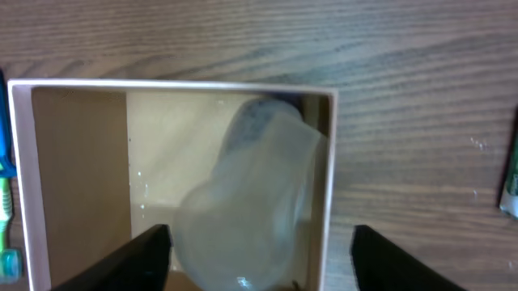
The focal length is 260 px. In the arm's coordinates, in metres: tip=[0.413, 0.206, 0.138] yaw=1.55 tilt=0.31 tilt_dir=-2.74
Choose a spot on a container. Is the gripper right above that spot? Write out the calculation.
Container: at (110, 133)
Going straight down, the gripper lands at: (279, 159)
Gap right in the picture ~ -0.152 m
Gap up in the picture ~ 0.023 m
Picture right, in the arm's axes = (cos(yaw), sin(yaw)) = (cos(1.55), sin(1.55)) = (0.021, 1.000)
Picture up, in the arm's axes = (-sin(yaw), cos(yaw)) = (-1.000, 0.021)
Move = gap right * picture right + gap up * picture up = -0.152 * (0.021, 1.000) + 0.023 * (-1.000, 0.021) = (-0.026, -0.152) m
Target = tip + move = (0.413, 0.206) + (-0.026, -0.152) = (0.387, 0.054) m
Length of the move = sqrt((-0.026)**2 + (-0.152)**2) = 0.154 m
Lined up (within 0.02 m)? 0.154 >= 0.02, so no
